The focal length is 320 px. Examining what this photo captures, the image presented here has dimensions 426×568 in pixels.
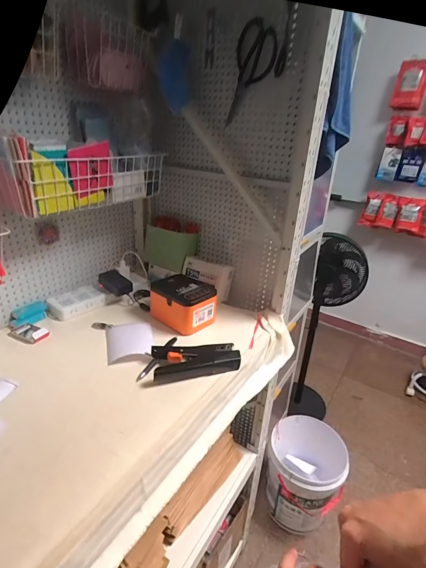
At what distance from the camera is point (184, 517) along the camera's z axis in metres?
0.81

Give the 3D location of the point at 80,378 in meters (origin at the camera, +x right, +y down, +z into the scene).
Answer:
(-0.246, 0.174, 0.592)

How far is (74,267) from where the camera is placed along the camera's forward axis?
0.85 metres

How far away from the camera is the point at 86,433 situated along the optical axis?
1.578ft

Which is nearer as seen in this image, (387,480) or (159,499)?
(159,499)

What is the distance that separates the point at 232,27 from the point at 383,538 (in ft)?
2.96

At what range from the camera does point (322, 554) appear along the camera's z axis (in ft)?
4.46

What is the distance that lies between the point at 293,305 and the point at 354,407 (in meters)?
0.97

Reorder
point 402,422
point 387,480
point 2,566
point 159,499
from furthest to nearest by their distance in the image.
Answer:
point 402,422, point 387,480, point 159,499, point 2,566

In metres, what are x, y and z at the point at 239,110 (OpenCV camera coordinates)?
(0.065, -0.418, 0.771)

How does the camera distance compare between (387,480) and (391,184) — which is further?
(391,184)

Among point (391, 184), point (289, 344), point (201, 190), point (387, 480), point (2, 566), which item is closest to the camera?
point (2, 566)

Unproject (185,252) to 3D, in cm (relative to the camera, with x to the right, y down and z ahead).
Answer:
(-8.2, -9.5, 95.5)

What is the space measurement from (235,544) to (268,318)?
926 millimetres

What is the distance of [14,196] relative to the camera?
57.4cm

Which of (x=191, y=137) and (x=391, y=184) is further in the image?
(x=391, y=184)

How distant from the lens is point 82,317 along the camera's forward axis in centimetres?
79.4

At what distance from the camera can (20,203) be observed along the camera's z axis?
0.58m

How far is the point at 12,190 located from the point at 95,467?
47.8 centimetres

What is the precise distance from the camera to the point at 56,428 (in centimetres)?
48.8

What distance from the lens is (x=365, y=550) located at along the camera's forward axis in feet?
1.06

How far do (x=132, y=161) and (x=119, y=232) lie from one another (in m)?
0.26

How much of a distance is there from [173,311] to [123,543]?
1.374ft
